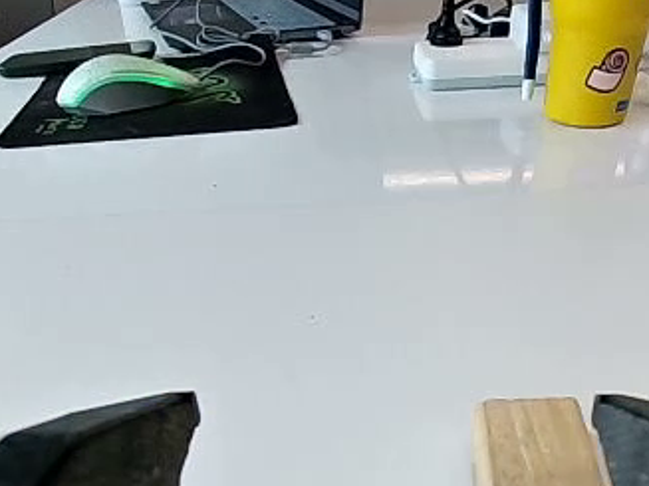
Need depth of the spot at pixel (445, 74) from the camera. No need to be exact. 0.62 metres.
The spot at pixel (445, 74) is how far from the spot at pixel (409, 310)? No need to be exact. 0.39 metres.
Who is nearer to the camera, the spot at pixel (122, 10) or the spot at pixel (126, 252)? The spot at pixel (126, 252).
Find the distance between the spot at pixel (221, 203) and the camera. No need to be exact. 0.41 metres.
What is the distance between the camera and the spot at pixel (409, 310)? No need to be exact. 0.28 metres.
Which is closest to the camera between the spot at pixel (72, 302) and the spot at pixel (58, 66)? The spot at pixel (72, 302).
